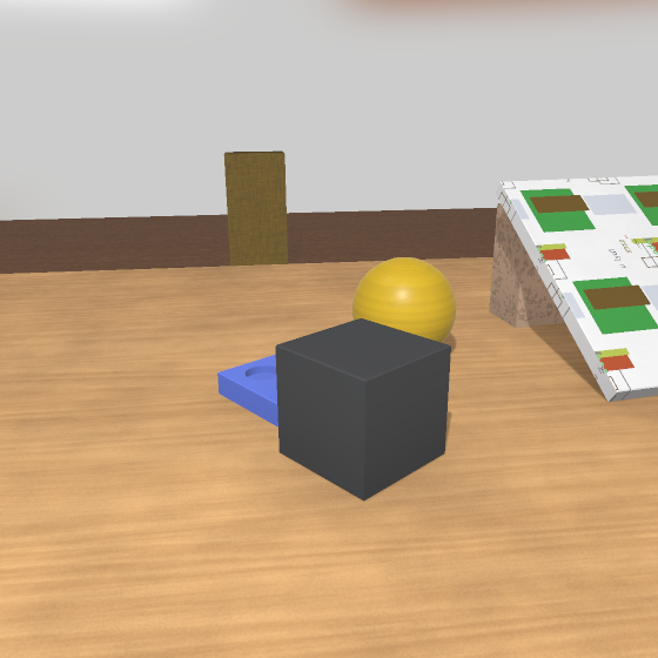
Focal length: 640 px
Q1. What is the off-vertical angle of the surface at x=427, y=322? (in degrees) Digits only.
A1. 2

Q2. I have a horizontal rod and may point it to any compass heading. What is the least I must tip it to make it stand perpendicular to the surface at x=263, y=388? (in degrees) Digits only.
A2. 89

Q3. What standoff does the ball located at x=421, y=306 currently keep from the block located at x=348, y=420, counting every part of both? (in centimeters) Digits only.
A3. 5.0

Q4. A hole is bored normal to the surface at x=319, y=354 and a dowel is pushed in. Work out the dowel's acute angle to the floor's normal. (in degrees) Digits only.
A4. 1

